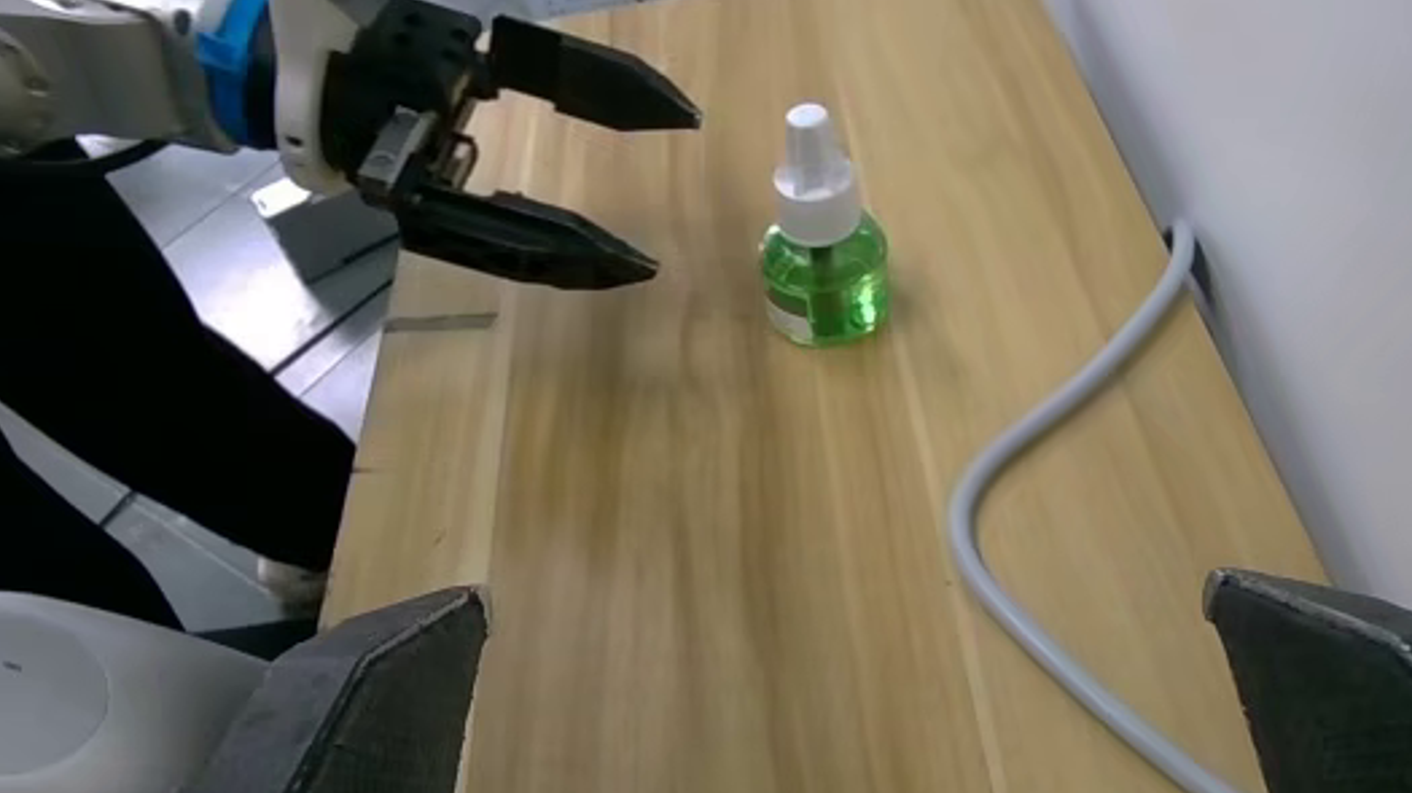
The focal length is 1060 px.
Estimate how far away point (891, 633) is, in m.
0.291
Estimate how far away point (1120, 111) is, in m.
0.438
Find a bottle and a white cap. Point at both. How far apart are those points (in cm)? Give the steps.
Bottle: pixel (827, 251), depth ≈ 33.5 cm
White cap: pixel (813, 181), depth ≈ 32.1 cm
Offset across the image ≈ 1.9 cm
Depth offset = 33.5 - 32.1 = 1.4 cm
Straight-line distance = sqrt(offset across the image^2 + depth offset^2) = sqrt(1.9^2 + 1.4^2) = 2.4 cm
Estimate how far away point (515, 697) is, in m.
0.292
